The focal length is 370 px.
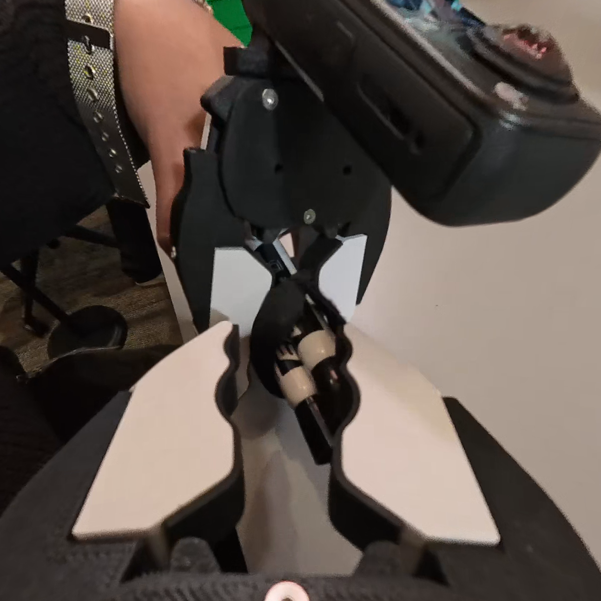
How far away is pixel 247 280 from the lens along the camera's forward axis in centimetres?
15.8

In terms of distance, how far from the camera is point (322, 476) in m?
0.194

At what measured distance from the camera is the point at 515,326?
0.241 meters

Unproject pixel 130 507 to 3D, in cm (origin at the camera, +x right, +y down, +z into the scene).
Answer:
(-3.0, 3.7, 6.1)

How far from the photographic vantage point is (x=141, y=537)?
5.7 centimetres

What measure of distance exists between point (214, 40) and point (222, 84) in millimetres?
59

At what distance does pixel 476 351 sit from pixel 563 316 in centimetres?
6.1

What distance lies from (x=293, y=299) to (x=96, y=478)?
0.349 feet

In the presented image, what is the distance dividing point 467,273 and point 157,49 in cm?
22.1

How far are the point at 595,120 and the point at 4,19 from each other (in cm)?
21.8

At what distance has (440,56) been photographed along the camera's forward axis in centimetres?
7.4

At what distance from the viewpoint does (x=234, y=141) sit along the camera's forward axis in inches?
5.00

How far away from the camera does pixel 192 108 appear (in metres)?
0.162

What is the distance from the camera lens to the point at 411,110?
0.257ft

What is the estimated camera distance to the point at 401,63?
0.079 meters

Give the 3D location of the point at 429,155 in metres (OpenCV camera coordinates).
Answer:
(0.024, -0.027, 0.076)

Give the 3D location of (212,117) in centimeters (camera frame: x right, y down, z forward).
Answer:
(-3.0, -6.0, 13.5)
